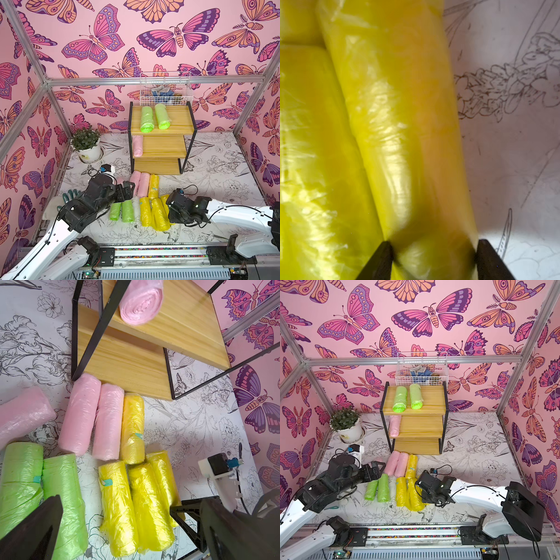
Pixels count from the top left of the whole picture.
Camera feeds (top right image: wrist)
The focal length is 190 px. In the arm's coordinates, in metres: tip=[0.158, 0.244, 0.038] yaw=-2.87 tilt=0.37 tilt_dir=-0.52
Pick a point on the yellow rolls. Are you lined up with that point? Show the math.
Yellow rolls: pixel (397, 126)
Going straight down, the gripper lands at: (435, 251)
Gap right in the picture ≈ -0.013 m
Gap up in the picture ≈ 0.061 m
Picture right, in the arm's axes = (cos(yaw), sin(yaw)) = (cos(-2.87), sin(-2.87)) = (-0.963, -0.268)
Picture up, in the arm's axes = (-sin(yaw), cos(yaw)) = (0.268, -0.963)
Move = gap right · picture right + gap up · picture up = -0.013 · (-0.963, -0.268) + 0.061 · (0.268, -0.963) = (0.029, -0.055) m
New position = tip + move = (0.158, 0.244) + (0.029, -0.055) = (0.187, 0.189) m
Distance to move = √(0.029² + (-0.055)²) = 0.062 m
Lined up (within 0.02 m)? 0.062 ≥ 0.02, so no
